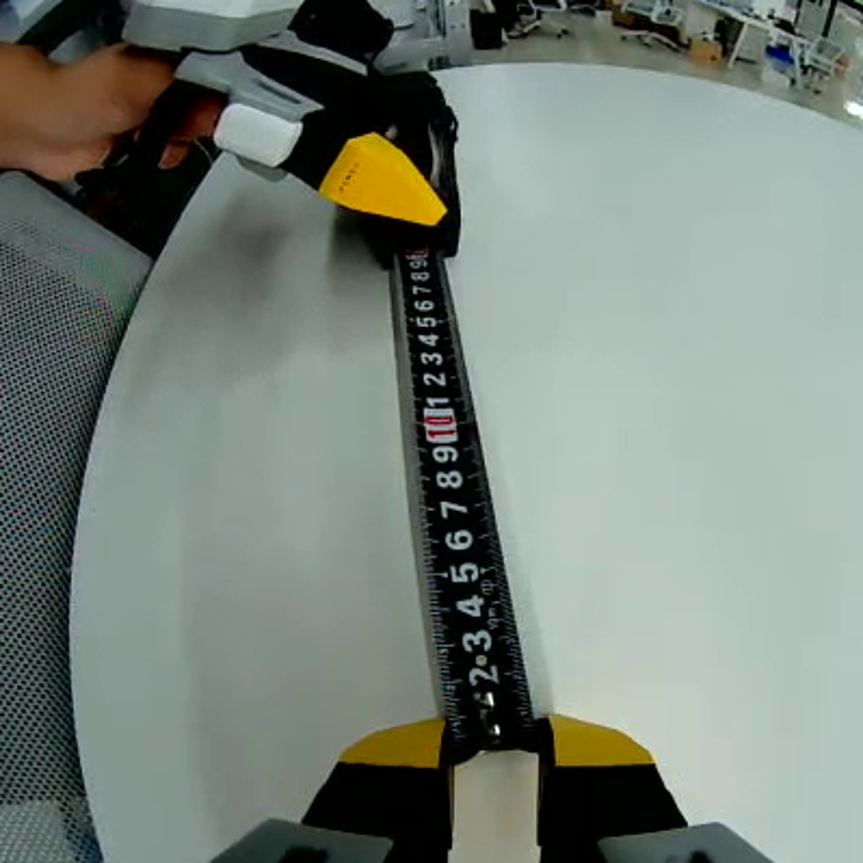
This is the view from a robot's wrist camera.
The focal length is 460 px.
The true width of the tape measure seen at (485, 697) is 2 cm.
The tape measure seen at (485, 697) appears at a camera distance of 11 cm.
